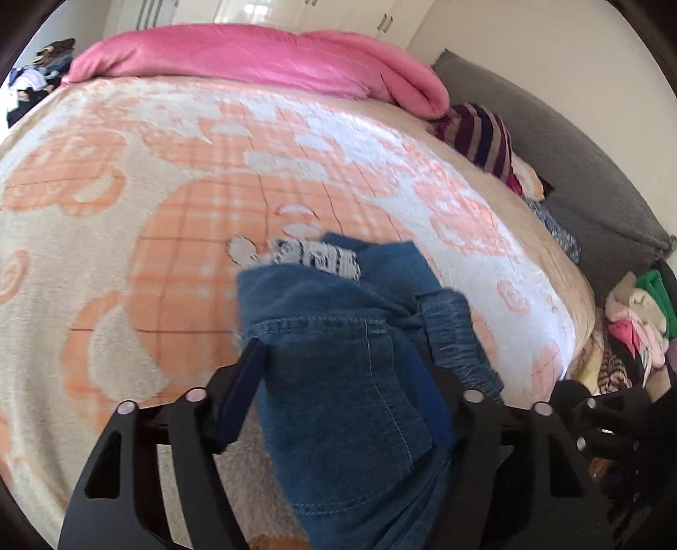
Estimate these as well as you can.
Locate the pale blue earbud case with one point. no pale blue earbud case in view
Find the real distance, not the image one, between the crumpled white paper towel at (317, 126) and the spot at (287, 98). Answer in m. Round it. not in the image
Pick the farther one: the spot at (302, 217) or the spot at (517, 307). the spot at (517, 307)
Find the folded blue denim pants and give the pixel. (347, 364)
